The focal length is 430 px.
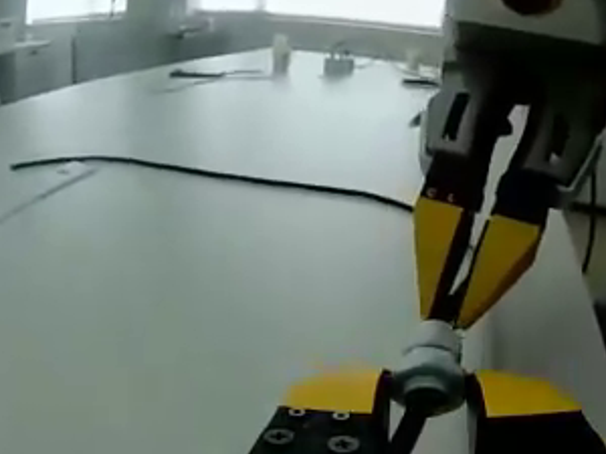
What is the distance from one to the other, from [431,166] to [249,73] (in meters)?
1.19

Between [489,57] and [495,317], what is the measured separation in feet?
0.63

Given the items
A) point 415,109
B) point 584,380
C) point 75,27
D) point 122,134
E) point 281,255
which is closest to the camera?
point 584,380

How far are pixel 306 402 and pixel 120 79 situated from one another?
4.172ft

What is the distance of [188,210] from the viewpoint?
1.417 ft

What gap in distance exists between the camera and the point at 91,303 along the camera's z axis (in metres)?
0.29

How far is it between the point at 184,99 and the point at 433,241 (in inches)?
33.62

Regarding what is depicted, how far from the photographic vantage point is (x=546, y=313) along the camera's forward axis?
28.4cm

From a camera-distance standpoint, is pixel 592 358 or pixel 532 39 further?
pixel 592 358

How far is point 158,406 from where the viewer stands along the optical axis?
22.0cm

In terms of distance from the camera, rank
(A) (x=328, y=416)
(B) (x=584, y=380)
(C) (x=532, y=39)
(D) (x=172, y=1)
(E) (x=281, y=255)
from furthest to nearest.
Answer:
1. (D) (x=172, y=1)
2. (E) (x=281, y=255)
3. (B) (x=584, y=380)
4. (C) (x=532, y=39)
5. (A) (x=328, y=416)

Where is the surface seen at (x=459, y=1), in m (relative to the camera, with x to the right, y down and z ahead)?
(0.064, -0.100, 0.159)

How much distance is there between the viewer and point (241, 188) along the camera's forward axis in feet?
1.60

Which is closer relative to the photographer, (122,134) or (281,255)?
(281,255)

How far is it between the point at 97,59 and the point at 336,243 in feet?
11.07

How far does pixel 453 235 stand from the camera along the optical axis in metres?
0.16

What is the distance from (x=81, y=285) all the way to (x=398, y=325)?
0.25 m

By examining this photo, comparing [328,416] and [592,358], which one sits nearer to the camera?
[328,416]

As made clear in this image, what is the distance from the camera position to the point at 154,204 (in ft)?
1.45

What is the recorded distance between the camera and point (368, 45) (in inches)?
90.91

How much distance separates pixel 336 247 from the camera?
0.38m

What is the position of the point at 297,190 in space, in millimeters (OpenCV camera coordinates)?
(-6, -41, 487)

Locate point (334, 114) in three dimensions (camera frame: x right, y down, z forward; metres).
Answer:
(0.057, -0.221, 0.820)
